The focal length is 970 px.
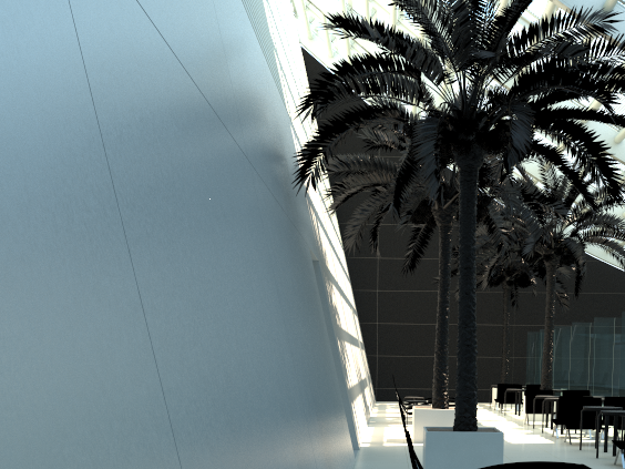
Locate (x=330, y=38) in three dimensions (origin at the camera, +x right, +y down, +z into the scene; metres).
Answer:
(0.72, -6.60, 36.75)

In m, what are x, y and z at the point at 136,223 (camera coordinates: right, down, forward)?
(-0.66, -0.03, 3.83)

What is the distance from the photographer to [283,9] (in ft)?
89.7

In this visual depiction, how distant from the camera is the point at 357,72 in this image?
46.9 ft

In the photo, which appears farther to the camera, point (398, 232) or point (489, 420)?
point (398, 232)

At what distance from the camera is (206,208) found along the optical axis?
5.67m

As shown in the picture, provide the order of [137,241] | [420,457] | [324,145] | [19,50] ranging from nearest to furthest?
[19,50], [137,241], [324,145], [420,457]

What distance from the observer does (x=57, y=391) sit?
7.99ft

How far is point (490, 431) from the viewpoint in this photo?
1251cm

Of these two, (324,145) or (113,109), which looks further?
(324,145)

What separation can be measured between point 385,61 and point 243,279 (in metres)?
7.14

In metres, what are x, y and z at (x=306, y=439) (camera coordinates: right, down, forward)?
(-0.07, 1.69, 8.04)

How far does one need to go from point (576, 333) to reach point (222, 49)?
19.3 meters

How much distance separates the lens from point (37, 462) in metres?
2.17

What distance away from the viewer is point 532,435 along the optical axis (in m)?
20.1

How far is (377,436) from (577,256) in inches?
313

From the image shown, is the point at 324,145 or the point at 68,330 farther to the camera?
the point at 324,145

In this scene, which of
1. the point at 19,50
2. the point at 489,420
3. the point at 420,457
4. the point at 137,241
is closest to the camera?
the point at 19,50

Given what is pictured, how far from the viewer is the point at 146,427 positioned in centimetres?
317

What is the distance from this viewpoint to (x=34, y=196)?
2.71 metres

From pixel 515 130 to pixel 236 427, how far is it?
7.37 meters

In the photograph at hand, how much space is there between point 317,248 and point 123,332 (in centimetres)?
1415

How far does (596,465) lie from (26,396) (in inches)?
519
